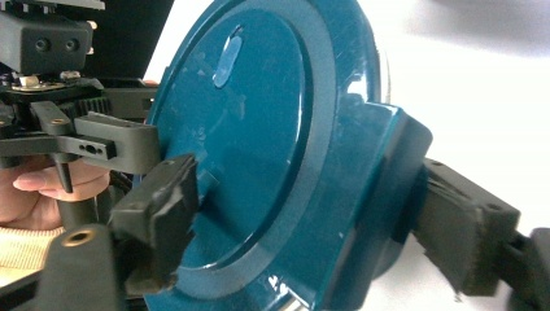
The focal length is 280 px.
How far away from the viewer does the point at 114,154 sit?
131 millimetres

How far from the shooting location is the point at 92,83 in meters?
0.19

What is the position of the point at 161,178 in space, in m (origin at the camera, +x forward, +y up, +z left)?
(0.076, -0.006, 0.030)

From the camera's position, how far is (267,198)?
73mm

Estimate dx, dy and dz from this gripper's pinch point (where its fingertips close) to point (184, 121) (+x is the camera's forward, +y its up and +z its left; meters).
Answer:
(0.012, 0.024, 0.049)

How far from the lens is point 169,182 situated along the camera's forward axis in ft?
0.24

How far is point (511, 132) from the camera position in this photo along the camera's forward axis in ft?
0.33

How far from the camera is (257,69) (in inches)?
3.51

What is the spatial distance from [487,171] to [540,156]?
1.5 cm

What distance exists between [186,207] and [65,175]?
0.348 ft

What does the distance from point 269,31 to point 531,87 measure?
0.10m

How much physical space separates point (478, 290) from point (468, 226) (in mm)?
15

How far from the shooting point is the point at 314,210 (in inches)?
2.49

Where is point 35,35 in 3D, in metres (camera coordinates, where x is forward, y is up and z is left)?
(0.160, 0.069, 0.137)

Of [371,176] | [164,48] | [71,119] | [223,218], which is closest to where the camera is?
[371,176]

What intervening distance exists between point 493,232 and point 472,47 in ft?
0.30

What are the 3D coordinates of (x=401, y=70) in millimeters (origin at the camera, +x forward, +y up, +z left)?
(136, 42, -62)

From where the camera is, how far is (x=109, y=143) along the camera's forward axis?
0.13 m

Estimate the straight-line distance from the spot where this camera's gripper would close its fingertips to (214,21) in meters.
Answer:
0.08

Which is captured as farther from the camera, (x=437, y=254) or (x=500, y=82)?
(x=500, y=82)

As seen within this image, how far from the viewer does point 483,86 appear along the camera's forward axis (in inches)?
4.33

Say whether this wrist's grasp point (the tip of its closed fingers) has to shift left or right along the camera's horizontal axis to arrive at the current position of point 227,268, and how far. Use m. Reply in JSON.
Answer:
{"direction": "left", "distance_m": 0.023}

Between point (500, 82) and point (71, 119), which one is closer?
point (500, 82)

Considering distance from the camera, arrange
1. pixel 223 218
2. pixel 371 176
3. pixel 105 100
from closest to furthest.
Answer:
pixel 371 176, pixel 223 218, pixel 105 100

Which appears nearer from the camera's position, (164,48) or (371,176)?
(371,176)

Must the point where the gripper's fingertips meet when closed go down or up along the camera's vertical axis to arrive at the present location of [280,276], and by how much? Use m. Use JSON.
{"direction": "down", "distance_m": 0.020}

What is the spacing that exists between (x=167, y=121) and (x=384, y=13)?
12.7 cm
